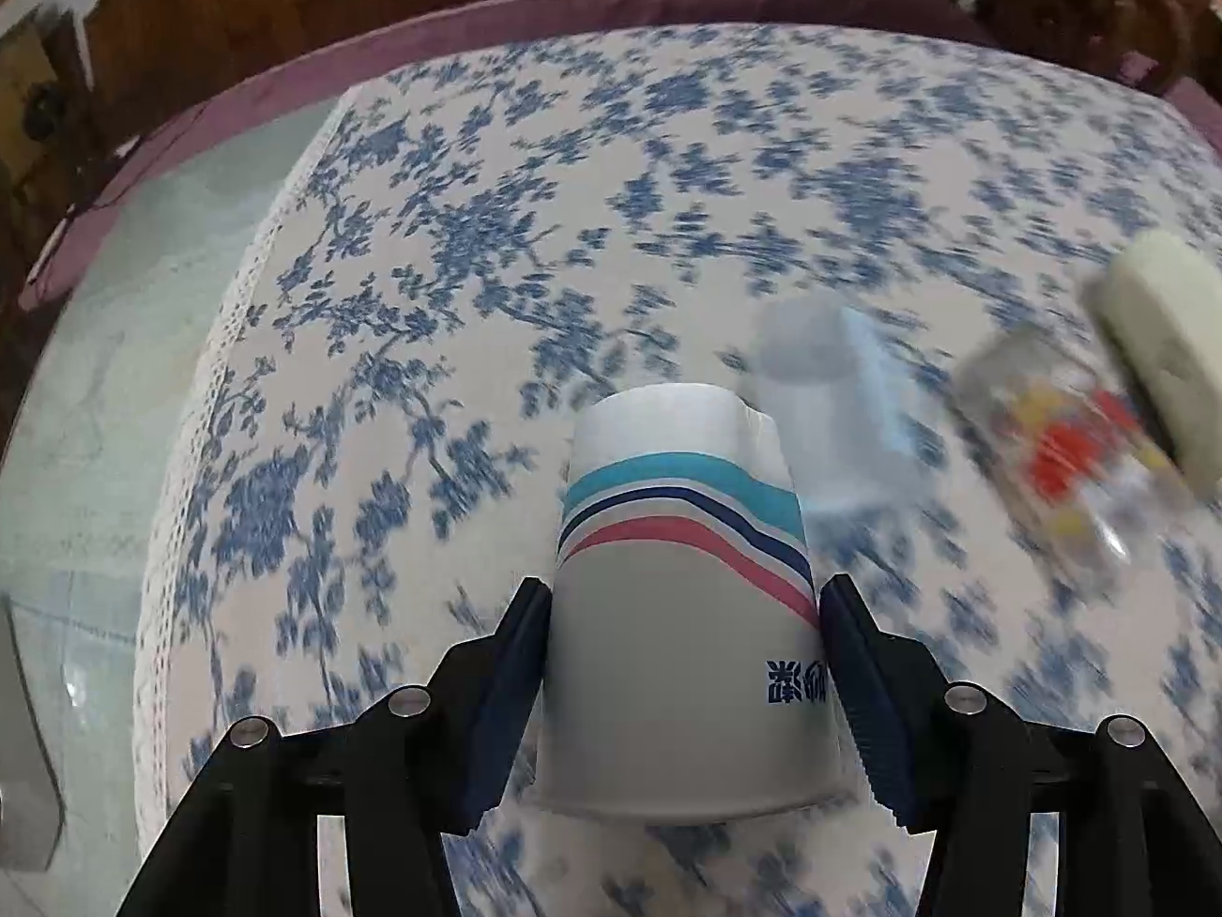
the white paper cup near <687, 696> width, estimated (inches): 2.0
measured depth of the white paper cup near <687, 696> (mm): 88
